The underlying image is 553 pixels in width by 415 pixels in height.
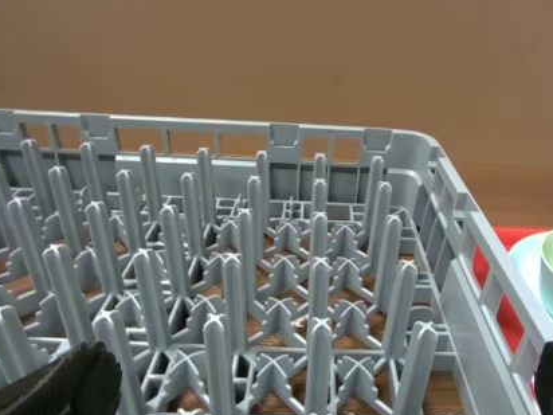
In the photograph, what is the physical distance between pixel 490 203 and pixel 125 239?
41.5 cm

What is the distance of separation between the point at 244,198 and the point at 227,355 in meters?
0.257

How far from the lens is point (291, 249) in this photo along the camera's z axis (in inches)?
16.10

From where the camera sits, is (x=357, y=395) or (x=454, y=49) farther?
(x=454, y=49)

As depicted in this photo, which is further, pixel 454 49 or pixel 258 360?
pixel 454 49

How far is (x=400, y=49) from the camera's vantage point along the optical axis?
21.54 inches

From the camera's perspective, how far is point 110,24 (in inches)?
22.43

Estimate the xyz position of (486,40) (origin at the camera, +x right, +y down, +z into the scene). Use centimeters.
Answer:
(27.0, -21.5, 53.1)

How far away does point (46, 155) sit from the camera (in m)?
0.479

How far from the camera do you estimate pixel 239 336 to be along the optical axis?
288mm

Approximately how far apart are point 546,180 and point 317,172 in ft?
1.192

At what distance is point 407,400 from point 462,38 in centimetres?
47.2

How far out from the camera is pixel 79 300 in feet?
0.954

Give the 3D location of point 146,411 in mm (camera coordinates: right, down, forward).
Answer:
(-73, 116, 256)

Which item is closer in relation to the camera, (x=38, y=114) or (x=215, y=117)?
(x=38, y=114)

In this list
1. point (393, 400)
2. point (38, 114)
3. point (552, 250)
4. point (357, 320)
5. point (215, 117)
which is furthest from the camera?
point (215, 117)

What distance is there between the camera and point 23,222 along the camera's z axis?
330 mm

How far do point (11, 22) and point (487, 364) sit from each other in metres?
0.649

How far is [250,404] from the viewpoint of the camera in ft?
0.848

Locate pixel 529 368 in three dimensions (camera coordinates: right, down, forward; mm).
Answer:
(125, 80, 201)

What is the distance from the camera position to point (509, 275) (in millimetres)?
225

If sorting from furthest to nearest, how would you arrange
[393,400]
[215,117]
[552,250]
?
[215,117], [552,250], [393,400]

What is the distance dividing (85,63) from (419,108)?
1.464 ft
